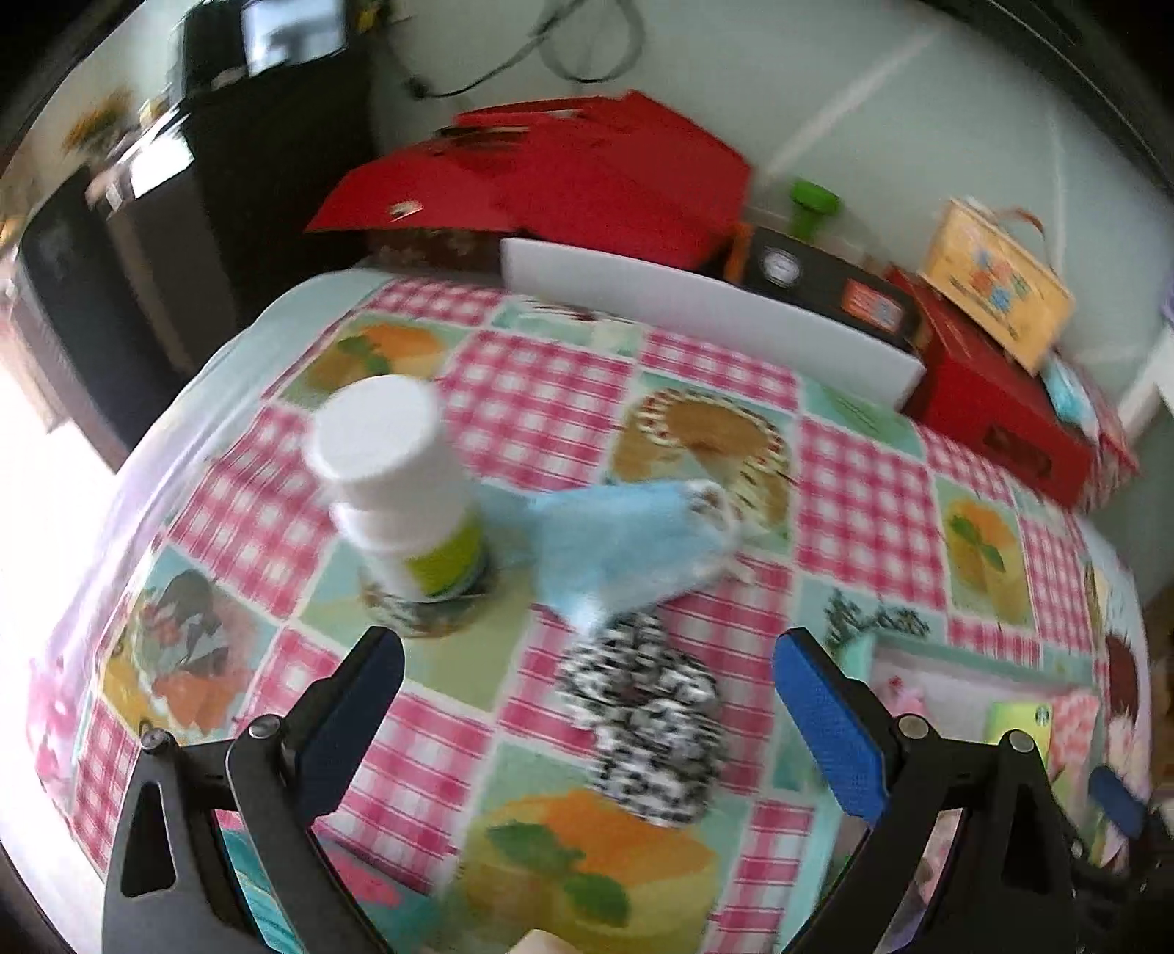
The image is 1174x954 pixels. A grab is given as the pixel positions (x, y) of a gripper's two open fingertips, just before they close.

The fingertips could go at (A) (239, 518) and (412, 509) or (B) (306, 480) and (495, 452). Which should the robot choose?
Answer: B

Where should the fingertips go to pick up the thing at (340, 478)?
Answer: [[311, 525], [479, 442]]

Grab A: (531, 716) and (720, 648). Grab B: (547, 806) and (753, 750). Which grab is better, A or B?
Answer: A

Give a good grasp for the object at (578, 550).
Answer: [[545, 661], [718, 678]]

